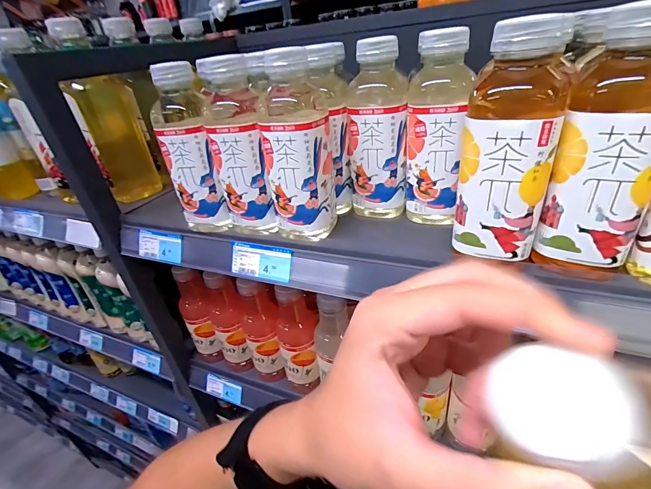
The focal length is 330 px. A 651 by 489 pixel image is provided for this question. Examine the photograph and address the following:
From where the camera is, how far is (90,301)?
698 millimetres

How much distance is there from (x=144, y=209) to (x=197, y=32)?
0.385 metres

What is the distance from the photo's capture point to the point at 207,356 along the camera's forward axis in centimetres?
62.6

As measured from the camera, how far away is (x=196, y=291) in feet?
1.845

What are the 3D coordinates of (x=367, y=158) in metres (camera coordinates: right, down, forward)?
(0.047, -0.095, 0.363)

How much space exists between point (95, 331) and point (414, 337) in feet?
2.761

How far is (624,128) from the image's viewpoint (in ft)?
0.681

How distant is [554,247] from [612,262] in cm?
3.8

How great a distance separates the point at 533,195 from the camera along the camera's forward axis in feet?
0.798

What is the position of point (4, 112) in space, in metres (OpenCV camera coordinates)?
(-0.611, -0.251, 0.626)

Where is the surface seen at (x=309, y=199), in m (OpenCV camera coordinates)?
(-0.016, -0.046, 0.340)

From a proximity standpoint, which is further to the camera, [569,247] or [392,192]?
[392,192]

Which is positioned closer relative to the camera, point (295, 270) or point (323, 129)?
point (323, 129)

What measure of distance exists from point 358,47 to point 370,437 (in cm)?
34.0

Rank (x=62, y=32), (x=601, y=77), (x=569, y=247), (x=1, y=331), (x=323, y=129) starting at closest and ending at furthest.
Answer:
(x=601, y=77), (x=569, y=247), (x=323, y=129), (x=62, y=32), (x=1, y=331)

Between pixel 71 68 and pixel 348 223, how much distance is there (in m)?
0.461

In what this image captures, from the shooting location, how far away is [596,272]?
0.864ft

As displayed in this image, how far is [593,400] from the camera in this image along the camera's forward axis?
103 millimetres

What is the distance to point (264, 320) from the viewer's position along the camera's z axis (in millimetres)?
523

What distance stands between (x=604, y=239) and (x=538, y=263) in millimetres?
49

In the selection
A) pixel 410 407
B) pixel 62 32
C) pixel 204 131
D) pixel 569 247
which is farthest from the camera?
pixel 62 32

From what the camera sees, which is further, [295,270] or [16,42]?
[16,42]

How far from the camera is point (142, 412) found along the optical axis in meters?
0.910
